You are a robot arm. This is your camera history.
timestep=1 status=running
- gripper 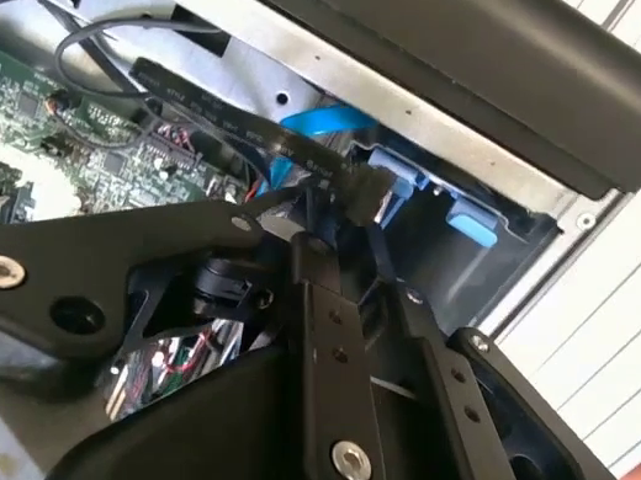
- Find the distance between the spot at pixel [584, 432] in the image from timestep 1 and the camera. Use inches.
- 15.2in.
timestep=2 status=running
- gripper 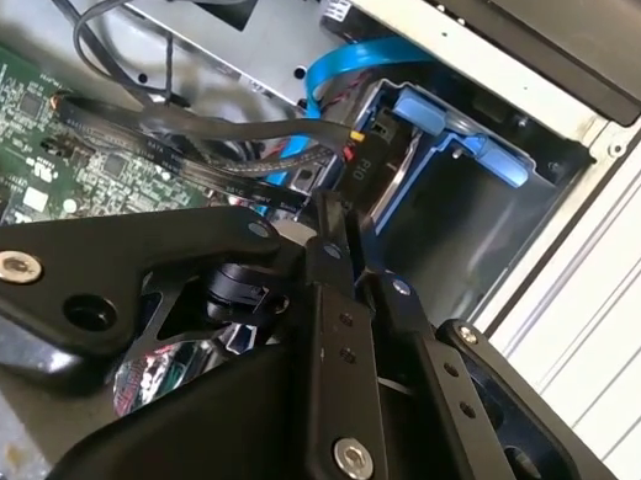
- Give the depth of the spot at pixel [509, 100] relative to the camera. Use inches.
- 5.6in.
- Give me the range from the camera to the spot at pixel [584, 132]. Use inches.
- 5.7in.
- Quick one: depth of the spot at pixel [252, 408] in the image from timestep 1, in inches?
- 3.0in.
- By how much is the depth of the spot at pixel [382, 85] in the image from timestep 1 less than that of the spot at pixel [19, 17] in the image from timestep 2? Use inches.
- 6.5in.
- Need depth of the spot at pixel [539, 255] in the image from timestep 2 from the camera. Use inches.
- 6.2in.
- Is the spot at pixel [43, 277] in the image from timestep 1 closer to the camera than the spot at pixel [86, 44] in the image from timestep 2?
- Yes.
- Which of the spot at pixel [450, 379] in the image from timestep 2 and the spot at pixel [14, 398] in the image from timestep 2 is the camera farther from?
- The spot at pixel [450, 379] in the image from timestep 2.
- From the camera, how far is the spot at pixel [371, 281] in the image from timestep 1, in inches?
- 5.1in.
